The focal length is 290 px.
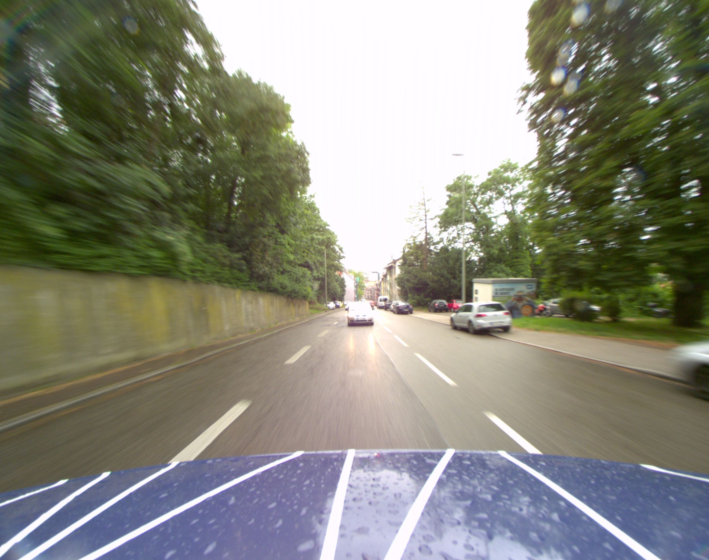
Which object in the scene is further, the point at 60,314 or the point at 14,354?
the point at 60,314

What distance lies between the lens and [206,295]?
11.6 m

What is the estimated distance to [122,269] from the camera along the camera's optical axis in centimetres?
756

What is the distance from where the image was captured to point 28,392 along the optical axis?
5.13 metres

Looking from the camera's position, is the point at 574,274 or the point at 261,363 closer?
the point at 261,363

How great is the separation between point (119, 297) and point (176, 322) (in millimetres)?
2368

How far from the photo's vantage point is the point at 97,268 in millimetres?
6800

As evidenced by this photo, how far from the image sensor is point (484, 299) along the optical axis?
2110 centimetres

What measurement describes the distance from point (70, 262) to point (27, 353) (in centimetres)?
195

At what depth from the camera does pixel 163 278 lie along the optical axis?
9174mm

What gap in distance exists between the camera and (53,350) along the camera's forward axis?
18.5 feet

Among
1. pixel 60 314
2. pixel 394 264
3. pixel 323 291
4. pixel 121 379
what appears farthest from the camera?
pixel 394 264

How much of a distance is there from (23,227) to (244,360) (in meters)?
5.68

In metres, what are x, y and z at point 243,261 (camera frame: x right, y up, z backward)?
(-5.71, 0.89, -15.18)

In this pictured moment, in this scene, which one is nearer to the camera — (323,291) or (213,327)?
(213,327)

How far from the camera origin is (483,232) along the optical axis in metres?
42.9

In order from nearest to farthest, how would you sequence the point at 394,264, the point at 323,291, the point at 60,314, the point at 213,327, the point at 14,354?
the point at 14,354 → the point at 60,314 → the point at 213,327 → the point at 323,291 → the point at 394,264

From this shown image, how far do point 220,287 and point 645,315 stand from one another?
28.9 meters

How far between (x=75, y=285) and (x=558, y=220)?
57.7ft

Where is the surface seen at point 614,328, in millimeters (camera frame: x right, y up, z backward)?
(13998, -2625, -15819)

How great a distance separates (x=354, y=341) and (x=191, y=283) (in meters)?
6.56

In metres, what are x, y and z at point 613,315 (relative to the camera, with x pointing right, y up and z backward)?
(15.74, -2.18, -17.91)

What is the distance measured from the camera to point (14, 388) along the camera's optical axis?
4.93 meters
